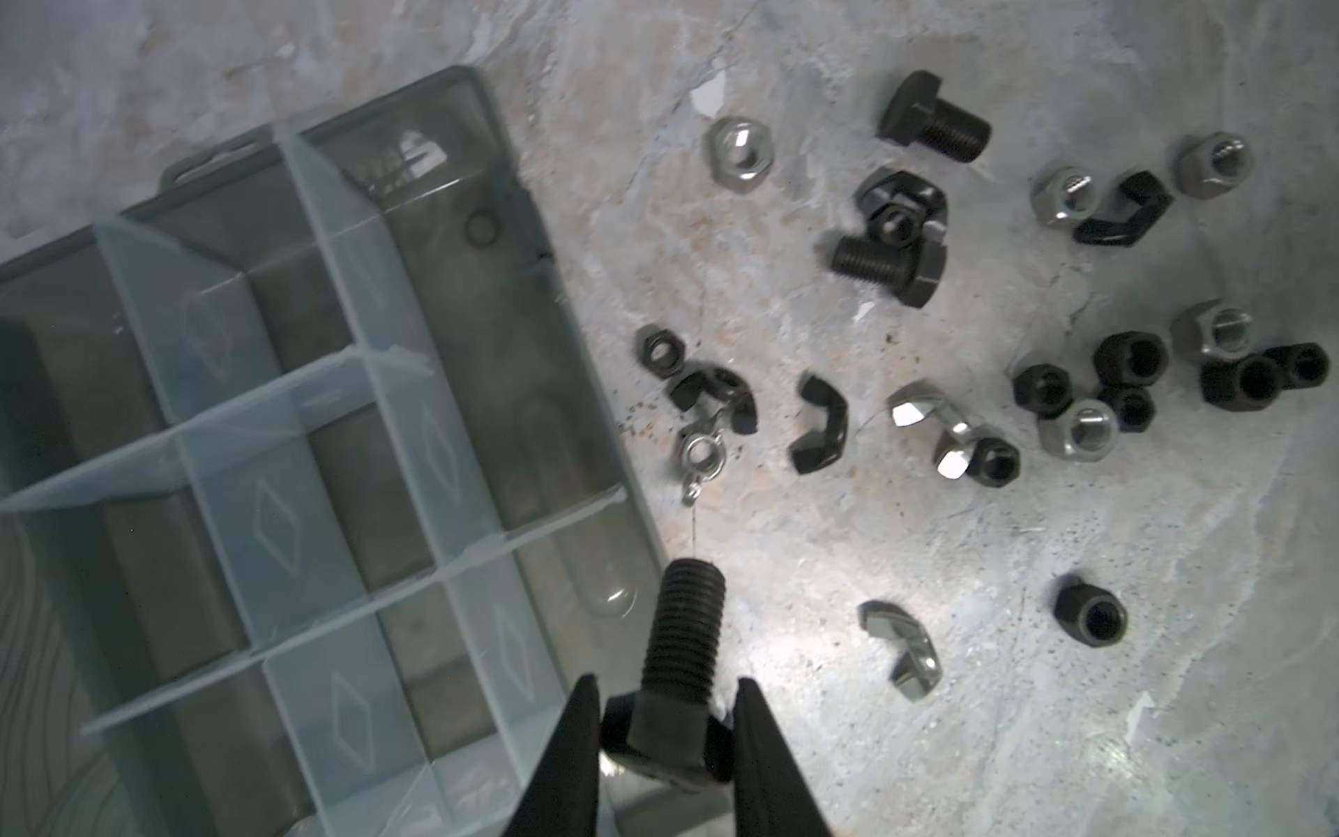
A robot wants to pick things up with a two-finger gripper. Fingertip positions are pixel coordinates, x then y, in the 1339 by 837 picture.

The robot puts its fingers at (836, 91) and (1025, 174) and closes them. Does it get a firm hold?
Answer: Yes

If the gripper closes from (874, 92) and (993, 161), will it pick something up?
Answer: Yes

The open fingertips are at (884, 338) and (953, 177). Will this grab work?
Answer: Yes

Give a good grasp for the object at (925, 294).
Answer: [[856, 312], [924, 166]]

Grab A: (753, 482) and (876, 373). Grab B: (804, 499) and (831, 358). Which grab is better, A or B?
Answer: B

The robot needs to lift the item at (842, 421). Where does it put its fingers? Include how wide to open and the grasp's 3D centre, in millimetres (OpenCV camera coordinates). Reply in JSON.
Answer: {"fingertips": [[799, 531], [842, 329]], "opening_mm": 84, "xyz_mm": [69, 1, 204]}

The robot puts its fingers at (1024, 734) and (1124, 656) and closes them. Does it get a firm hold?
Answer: No

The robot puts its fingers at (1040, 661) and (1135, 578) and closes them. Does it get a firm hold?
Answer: Yes

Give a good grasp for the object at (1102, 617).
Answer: [[1064, 664], [1100, 559]]

